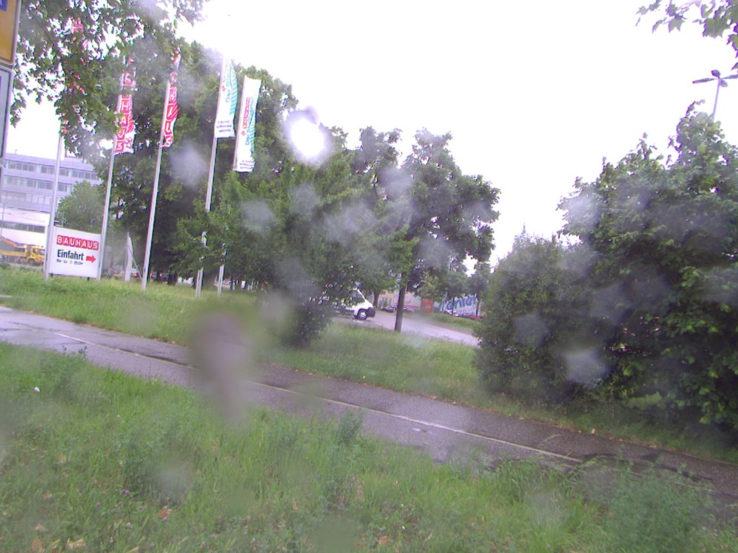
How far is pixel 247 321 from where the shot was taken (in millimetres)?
17856

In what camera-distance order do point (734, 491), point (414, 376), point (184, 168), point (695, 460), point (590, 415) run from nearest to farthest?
1. point (734, 491)
2. point (695, 460)
3. point (590, 415)
4. point (414, 376)
5. point (184, 168)

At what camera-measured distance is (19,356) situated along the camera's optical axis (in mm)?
7607

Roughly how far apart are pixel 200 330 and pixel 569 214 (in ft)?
30.0

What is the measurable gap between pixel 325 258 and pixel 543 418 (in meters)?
7.85

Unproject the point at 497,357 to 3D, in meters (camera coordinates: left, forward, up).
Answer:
(-2.25, 10.24, -1.38)

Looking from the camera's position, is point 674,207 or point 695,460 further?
point 674,207

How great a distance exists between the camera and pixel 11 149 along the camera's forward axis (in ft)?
24.3

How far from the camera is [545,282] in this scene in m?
9.59

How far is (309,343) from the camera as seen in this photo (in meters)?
13.5

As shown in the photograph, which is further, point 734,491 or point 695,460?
point 695,460

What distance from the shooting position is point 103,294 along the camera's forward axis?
20.9 metres

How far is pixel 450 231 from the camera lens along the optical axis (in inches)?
748

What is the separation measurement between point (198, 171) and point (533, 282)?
38.8 metres

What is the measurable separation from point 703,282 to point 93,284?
22.7m

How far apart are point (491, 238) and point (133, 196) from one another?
37.5 m

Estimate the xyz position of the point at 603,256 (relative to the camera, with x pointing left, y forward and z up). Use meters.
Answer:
(-3.76, 9.54, 0.30)

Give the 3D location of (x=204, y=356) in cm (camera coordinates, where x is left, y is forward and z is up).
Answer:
(330, 1135, -154)

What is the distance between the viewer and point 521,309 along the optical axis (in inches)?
380

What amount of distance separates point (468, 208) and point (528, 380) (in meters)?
10.8

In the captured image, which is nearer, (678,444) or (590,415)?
(678,444)

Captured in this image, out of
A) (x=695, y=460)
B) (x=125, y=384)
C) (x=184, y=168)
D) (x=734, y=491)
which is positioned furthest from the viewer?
(x=184, y=168)

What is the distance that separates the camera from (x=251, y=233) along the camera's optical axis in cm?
1130
